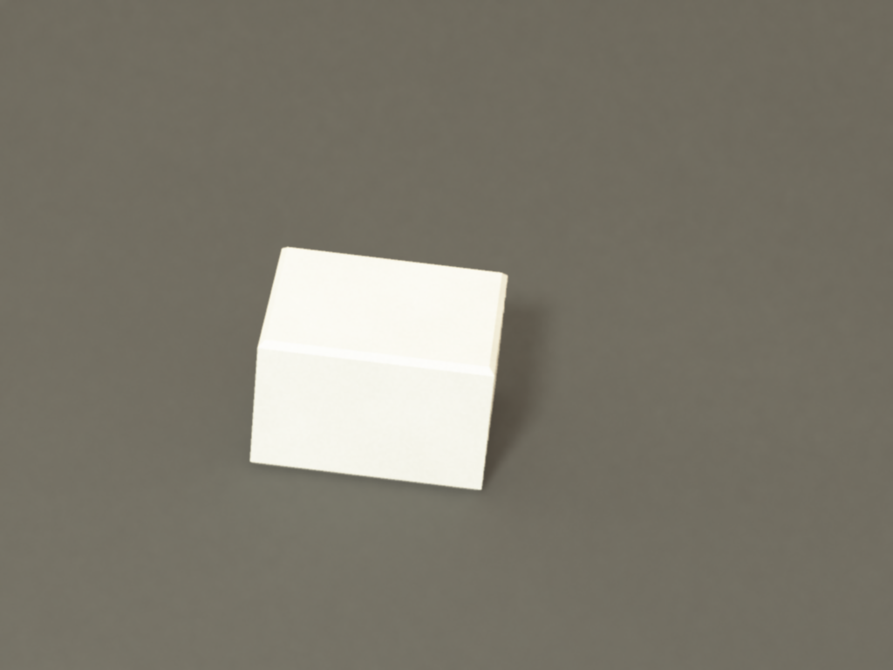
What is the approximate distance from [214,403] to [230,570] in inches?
2.17

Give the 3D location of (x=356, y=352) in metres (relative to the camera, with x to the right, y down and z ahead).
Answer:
(-0.017, 0.003, 0.644)

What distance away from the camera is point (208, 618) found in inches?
24.37

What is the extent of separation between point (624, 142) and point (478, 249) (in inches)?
2.46

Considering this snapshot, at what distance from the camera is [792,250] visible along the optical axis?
746mm

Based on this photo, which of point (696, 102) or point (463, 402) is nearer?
point (463, 402)

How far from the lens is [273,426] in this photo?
2.147ft

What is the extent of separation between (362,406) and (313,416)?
0.01 metres

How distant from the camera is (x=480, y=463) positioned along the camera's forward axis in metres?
0.66

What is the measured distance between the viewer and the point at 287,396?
650mm

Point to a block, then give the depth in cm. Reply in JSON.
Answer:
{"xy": [378, 368], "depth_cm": 64.5}

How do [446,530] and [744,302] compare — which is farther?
[744,302]

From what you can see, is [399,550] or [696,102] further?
[696,102]

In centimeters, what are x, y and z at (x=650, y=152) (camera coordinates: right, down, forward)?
(4.7, -4.2, 77.7)

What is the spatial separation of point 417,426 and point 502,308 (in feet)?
0.10

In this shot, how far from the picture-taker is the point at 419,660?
24.18 inches

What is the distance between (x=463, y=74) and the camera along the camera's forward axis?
2.627ft

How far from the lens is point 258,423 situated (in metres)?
0.65
